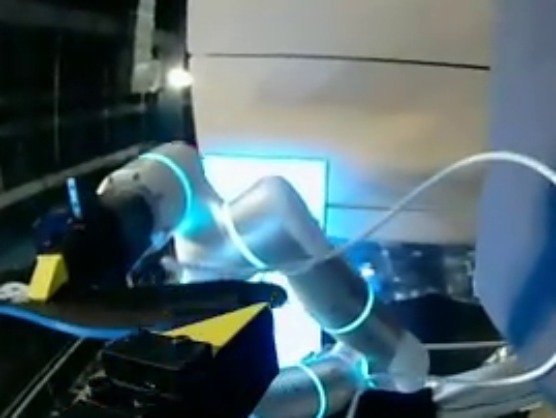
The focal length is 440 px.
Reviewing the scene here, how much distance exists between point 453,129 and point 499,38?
1.157 m

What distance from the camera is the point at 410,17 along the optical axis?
1653 mm

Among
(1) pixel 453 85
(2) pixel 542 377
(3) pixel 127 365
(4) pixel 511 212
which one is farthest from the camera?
(1) pixel 453 85

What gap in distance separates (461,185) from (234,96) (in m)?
1.187

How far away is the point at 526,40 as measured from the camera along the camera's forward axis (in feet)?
1.983

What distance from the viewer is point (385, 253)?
227.4cm

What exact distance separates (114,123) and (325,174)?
16.786 feet

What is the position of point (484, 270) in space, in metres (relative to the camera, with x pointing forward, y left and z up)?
(0.867, -0.441, -0.142)

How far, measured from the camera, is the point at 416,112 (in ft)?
6.063

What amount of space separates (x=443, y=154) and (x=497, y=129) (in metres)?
1.186

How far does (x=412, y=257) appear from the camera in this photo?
2244 millimetres

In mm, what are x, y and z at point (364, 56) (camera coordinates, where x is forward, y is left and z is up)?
(1788, -358, 660)

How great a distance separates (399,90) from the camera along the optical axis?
5.971 feet

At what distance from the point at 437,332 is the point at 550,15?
1.821 meters

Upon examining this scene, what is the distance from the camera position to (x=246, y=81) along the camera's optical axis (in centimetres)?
197.8

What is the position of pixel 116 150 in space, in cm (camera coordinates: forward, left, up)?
(636.1, 253.5, 79.4)

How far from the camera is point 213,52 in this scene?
76.69 inches

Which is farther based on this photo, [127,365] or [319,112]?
[319,112]

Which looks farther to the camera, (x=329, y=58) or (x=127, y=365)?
(x=329, y=58)

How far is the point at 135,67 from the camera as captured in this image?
20.507 ft

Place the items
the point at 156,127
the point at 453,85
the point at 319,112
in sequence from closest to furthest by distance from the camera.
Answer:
the point at 453,85 → the point at 319,112 → the point at 156,127

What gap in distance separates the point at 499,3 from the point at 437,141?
3.905 ft

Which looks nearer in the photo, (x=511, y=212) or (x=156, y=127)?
(x=511, y=212)
